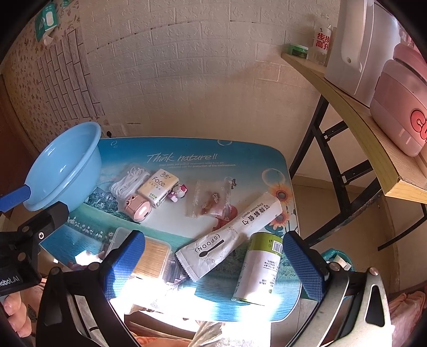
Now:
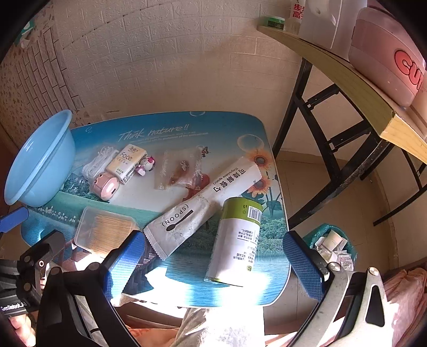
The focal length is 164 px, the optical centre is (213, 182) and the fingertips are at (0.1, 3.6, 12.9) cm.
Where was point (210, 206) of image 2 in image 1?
[239, 237]
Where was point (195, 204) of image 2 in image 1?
[226, 234]
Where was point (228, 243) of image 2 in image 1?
[256, 271]
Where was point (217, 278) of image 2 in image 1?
[245, 299]
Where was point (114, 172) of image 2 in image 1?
[147, 196]
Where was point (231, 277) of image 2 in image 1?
[256, 298]
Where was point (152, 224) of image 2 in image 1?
[185, 249]
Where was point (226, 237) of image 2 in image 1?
[254, 265]
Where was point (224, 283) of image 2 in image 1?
[248, 303]
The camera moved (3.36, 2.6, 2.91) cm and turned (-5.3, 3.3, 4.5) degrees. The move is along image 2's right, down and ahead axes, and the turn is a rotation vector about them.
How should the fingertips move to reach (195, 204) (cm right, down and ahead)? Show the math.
In image 1: (226, 234)
Lens distortion: small
Without the rotation = (226, 234) rotated by (5.3, -3.3, -4.5) degrees = (220, 217)
Parallax in x = 220 - 195 = 25 px
Pixels from centre = 220 - 213 = 7 px
Depth = (focal length * move right - pixels from centre * move ahead) / parallax = (164 * 3.36 - 7 * 2.91) / 25 = (551.04 - 20.37) / 25 = 530.67 / 25 = 21.2 cm
Right of the camera = (x - centre x) * depth / focal length = (195 - 213) * 21.2 / 164 = -2.3 cm
Down from the camera = (y - centre y) * depth / focal length = (204 - 182) * 21.2 / 164 = 2.8 cm
Offset = (right, down, depth) - fingertips = (-2.3, 2.8, 21.2) - (0.1, 3.6, 12.9) = (-2.4, -0.8, 8.3) cm
If I closed now, would that point be between the fingertips? no
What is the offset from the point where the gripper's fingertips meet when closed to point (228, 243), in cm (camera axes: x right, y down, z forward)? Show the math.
In image 1: (256, 271)
Lens distortion: too large to triangulate
Depth by eye ≈ 15.7 cm
Right of the camera ≈ 1.5 cm
Down from the camera ≈ 6.2 cm
Offset = (right, down, depth) - fingertips = (1.5, 6.2, 15.7) - (0.1, 3.6, 12.9) = (1.4, 2.6, 2.8) cm
If I closed now, would that point be between the fingertips? no
